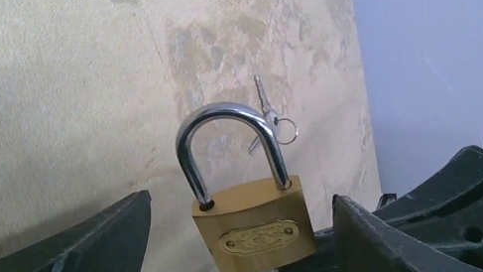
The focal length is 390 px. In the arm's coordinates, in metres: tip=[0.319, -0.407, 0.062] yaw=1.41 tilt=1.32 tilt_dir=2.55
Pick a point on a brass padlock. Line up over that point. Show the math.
Brass padlock: pixel (253, 225)
Spot straight below the gripper: (146, 207)
Gap right in the image ≈ -0.015 m (measured in the arm's xy plane; from this camera angle, the point appears right of the landing spot)
Gap up in the image ≈ -0.008 m
Image right, in the arm's axes = (cos(yaw), sin(yaw)) = (cos(1.41), sin(1.41)) = (0.160, 0.987)
Image up, in the arm's axes = (-sin(yaw), cos(yaw)) = (-0.987, 0.160)
Move = gap right · image right + gap up · image up = -0.015 · (0.160, 0.987) + (-0.008) · (-0.987, 0.160) = (0.005, -0.016) m
New position = tip + move = (0.319, -0.407) + (0.005, -0.016) = (0.324, -0.423) m
Length of the move = √(0.005² + (-0.016)²) = 0.017 m
Lined up before moving (within 0.02 m)? 0.017 < 0.02, so yes
